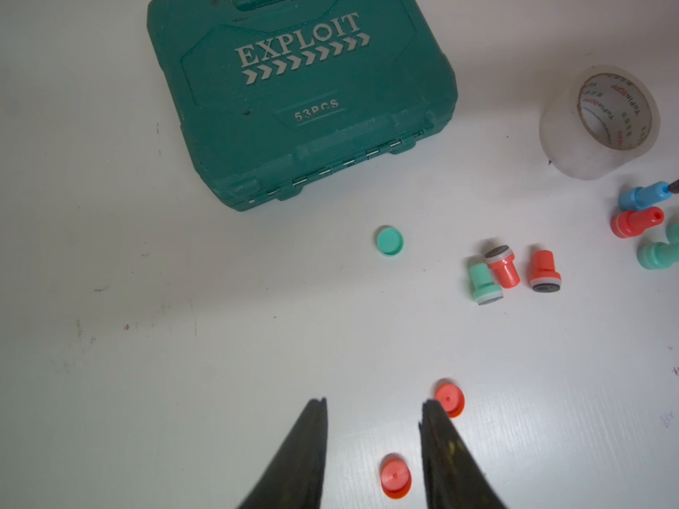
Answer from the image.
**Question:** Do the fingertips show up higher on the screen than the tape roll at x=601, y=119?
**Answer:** No.

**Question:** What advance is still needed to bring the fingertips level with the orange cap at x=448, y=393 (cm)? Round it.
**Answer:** Roughly 12 centimeters.

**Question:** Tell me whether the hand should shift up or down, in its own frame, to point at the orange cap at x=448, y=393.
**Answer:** In the gripper's frame, the vertical direction toward the orange cap at x=448, y=393 is down.

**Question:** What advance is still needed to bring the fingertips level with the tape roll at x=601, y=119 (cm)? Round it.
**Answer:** Roughly 30 centimeters.

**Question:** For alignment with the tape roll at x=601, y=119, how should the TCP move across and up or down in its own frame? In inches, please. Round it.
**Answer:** The sideways and vertical offset from the gripper's axis to the tape roll at x=601, y=119 is 10 inches to the right and 3 inches up.

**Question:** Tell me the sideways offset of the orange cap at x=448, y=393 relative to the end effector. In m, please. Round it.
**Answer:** For the orange cap at x=448, y=393: 0.07 meters to the right.

